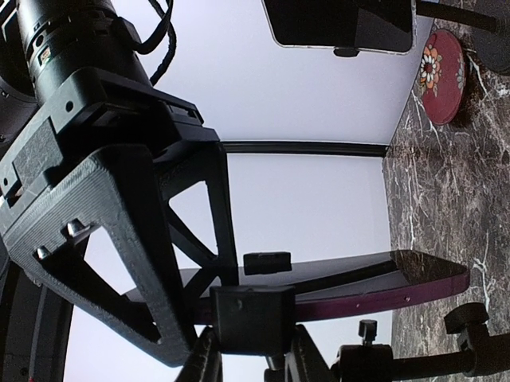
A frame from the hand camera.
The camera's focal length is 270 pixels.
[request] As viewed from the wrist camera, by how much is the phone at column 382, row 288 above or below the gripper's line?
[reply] Up: 19mm
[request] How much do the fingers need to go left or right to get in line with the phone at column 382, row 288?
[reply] Right: 47mm
